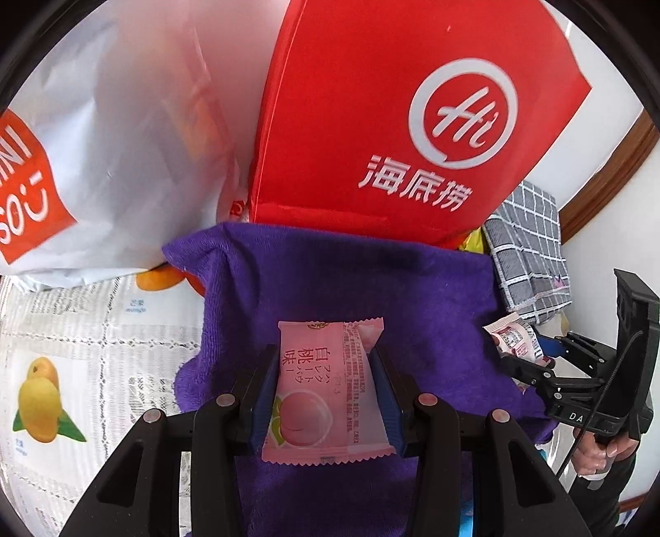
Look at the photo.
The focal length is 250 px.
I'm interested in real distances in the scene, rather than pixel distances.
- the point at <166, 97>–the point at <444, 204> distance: 20.3 centimetres
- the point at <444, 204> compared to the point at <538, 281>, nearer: The point at <444, 204>
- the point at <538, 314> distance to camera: 21.3 centimetres
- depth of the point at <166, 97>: 7.4 centimetres
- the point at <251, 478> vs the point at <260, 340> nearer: The point at <251, 478>
